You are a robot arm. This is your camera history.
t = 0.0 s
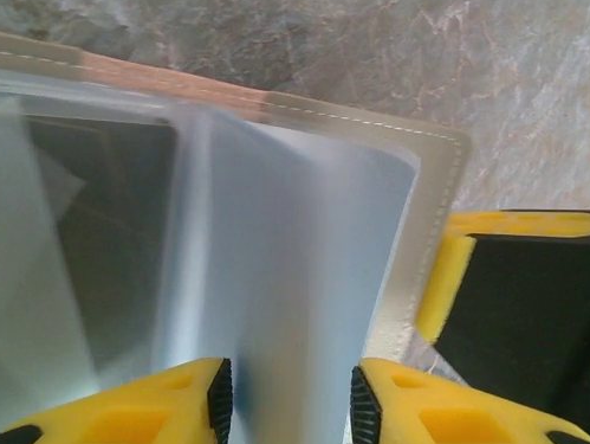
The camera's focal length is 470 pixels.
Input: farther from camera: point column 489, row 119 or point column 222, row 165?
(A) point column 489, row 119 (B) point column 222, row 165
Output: (A) point column 489, row 119
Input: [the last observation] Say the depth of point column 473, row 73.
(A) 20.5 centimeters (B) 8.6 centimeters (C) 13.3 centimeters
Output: (A) 20.5 centimeters
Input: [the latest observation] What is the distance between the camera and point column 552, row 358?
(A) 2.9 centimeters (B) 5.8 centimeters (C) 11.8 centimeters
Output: (C) 11.8 centimeters
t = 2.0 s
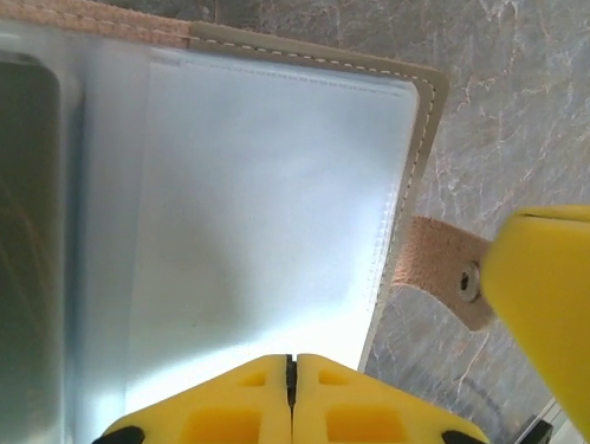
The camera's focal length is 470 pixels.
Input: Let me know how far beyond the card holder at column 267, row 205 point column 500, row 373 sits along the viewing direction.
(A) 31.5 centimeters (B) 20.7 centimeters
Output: (B) 20.7 centimeters
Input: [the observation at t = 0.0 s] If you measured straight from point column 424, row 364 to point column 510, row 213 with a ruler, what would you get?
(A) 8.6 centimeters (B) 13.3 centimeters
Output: (B) 13.3 centimeters
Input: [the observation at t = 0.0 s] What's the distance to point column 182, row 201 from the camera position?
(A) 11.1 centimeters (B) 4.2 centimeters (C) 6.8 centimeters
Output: (A) 11.1 centimeters
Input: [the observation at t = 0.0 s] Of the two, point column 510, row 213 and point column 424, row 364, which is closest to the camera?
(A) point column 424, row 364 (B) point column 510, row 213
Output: (B) point column 510, row 213
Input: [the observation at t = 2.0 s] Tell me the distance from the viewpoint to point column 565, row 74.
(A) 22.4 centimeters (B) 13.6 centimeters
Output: (A) 22.4 centimeters
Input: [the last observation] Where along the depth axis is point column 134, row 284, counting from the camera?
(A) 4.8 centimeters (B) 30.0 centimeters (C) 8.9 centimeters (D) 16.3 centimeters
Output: (C) 8.9 centimeters
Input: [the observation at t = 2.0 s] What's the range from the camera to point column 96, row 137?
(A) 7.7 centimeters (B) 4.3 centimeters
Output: (A) 7.7 centimeters
